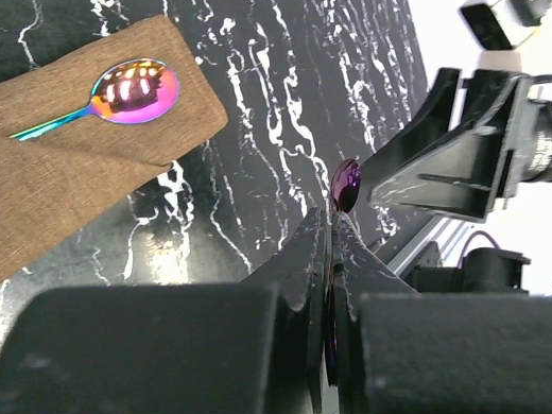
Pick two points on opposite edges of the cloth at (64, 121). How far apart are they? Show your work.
Real size: about 8.5 cm
Edges: (31, 72), (118, 201)
Size in the image = sqrt((118 - 31)^2 + (201 - 72)^2) = 156 px
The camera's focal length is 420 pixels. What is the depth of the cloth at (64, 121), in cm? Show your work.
Distance = focal length * real size / size in the image = 420 * 8.5 / 156 = 22.9 cm
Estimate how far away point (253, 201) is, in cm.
37.2
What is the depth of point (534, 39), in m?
0.282
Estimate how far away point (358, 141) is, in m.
0.533
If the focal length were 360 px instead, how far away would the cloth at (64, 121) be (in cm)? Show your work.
Distance = focal length * real size / size in the image = 360 * 8.5 / 156 = 19.6 cm
